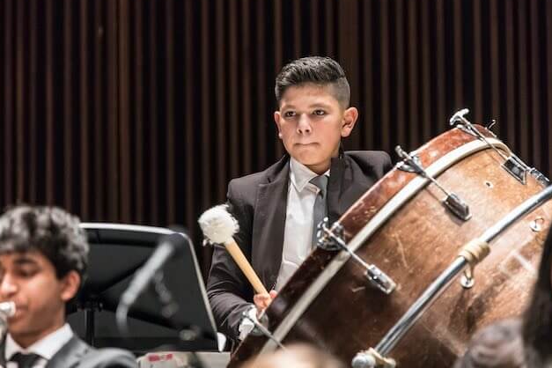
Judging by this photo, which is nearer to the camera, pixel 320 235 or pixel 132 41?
pixel 320 235

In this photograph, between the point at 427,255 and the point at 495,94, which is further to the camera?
the point at 495,94

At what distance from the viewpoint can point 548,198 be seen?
6.63m

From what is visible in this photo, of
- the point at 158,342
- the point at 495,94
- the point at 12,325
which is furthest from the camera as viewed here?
the point at 495,94

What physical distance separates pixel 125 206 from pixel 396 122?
1.29 m

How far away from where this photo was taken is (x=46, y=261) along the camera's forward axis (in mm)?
5351

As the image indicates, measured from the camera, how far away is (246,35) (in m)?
11.2

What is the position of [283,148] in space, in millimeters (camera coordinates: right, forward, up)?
(36, 11118, 161)

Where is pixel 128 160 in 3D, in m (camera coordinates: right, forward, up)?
(-0.67, 11.20, 0.11)

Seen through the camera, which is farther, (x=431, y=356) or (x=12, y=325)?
(x=431, y=356)

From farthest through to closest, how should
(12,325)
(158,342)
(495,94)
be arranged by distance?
(495,94) → (158,342) → (12,325)

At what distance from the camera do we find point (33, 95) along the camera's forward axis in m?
11.4

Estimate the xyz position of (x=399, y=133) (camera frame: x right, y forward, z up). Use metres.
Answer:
(0.55, 10.93, 0.22)

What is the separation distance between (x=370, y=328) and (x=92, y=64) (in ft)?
16.4

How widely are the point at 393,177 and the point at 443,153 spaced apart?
28 centimetres

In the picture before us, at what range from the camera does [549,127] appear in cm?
1081

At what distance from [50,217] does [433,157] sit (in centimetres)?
175

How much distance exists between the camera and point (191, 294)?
5.84 meters

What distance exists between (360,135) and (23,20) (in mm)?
1678

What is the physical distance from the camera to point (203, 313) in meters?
5.87

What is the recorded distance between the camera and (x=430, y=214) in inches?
264

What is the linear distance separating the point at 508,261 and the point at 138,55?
15.5ft

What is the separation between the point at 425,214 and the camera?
6.71m
